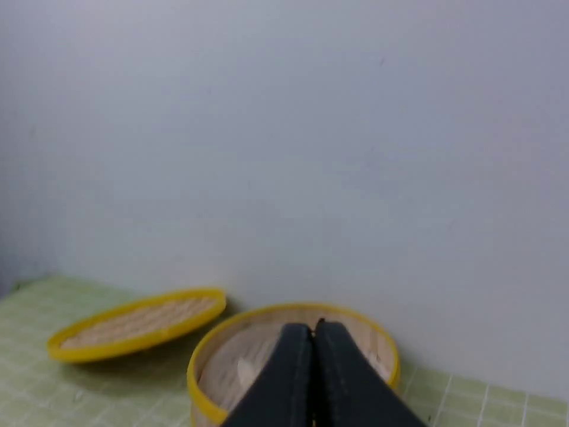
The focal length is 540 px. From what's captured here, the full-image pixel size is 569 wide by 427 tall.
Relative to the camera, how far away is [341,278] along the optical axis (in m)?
0.768

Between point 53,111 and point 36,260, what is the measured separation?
13.53 inches

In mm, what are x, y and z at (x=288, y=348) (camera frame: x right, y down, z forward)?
(1, 25, 101)

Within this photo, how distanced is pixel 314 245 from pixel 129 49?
0.410 meters

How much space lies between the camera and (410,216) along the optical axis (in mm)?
686

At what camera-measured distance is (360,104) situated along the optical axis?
67.2 cm

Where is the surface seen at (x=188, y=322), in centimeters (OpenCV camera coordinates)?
(-12.9, 14.8, 72.8)

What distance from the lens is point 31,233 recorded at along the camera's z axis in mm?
1109

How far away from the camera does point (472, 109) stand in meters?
0.607

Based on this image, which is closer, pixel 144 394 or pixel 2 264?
pixel 144 394

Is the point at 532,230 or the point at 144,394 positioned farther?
the point at 144,394

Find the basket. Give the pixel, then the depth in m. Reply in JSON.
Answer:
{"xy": [201, 379], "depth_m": 0.659}

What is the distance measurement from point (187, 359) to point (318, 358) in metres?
0.734

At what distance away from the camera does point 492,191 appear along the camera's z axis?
0.624m

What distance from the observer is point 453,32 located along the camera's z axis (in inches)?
23.28

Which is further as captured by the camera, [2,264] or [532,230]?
[2,264]

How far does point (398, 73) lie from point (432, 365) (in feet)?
1.288

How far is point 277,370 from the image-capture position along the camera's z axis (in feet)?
0.303
